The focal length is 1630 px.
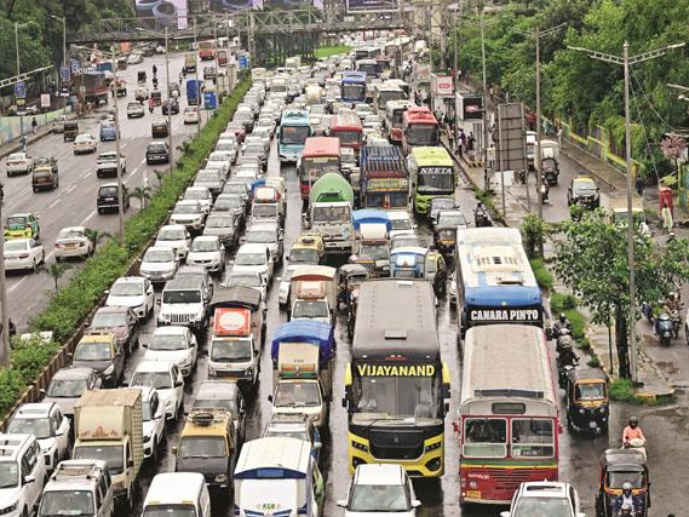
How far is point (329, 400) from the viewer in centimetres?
4222

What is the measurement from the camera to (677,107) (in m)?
76.2

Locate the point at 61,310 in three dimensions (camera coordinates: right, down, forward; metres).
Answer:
(-8.72, 1.60, 50.05)

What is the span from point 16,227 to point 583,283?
30.7m

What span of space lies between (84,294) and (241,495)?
2273cm

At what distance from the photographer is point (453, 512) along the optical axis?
34.0 meters

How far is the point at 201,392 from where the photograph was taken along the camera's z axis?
1530 inches

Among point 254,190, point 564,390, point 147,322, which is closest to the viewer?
point 564,390

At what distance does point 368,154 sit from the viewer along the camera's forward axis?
244 ft

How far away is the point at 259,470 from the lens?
3088 cm

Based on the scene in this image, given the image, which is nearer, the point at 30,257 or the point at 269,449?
the point at 269,449

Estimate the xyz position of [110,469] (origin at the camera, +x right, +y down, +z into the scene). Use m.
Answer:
(-4.98, 4.49, 34.63)

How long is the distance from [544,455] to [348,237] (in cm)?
2987

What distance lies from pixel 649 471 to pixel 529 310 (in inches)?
255

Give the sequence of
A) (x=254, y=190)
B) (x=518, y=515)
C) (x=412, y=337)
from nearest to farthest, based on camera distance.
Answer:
(x=518, y=515), (x=412, y=337), (x=254, y=190)

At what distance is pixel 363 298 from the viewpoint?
135ft

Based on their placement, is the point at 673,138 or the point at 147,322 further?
the point at 673,138

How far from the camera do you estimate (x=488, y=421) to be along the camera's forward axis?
33.0m

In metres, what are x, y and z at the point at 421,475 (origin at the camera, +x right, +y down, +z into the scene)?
(1.66, 4.65, 34.92)

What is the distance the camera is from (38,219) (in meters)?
74.9

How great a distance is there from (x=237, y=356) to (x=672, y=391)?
11.6 metres

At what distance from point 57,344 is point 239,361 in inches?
234

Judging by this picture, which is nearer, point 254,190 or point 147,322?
point 147,322
